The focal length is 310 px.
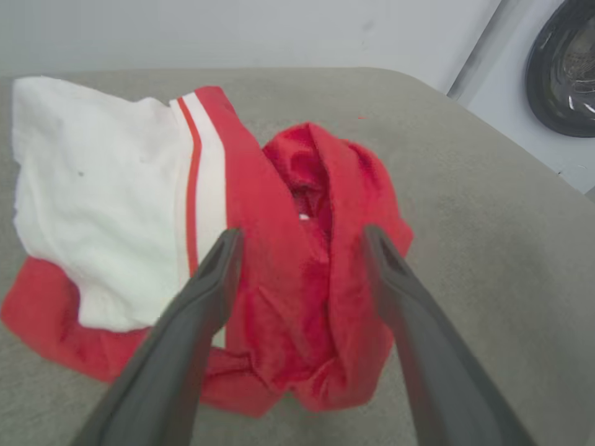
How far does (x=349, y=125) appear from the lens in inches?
13.03

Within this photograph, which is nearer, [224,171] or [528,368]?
[224,171]

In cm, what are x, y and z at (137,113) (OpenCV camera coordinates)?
(-8.1, -5.6, 15.7)

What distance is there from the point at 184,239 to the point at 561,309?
0.963 feet

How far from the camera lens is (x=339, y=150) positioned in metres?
0.133

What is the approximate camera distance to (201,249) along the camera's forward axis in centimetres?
12.2

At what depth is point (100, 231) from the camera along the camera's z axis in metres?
0.128

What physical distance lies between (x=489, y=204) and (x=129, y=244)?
315mm

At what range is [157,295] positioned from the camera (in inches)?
4.91

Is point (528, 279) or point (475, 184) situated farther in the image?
point (475, 184)

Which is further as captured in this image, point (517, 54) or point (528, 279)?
point (517, 54)

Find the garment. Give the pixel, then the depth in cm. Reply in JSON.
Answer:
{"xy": [288, 292], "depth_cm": 11.9}

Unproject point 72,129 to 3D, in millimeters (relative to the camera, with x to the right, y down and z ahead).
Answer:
(-99, -41, 135)

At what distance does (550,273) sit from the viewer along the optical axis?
10.17 inches

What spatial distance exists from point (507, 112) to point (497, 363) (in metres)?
0.863

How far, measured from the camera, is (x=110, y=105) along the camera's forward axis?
0.501 ft

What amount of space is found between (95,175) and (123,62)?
461 millimetres

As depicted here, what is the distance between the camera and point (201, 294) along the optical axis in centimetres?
7.9
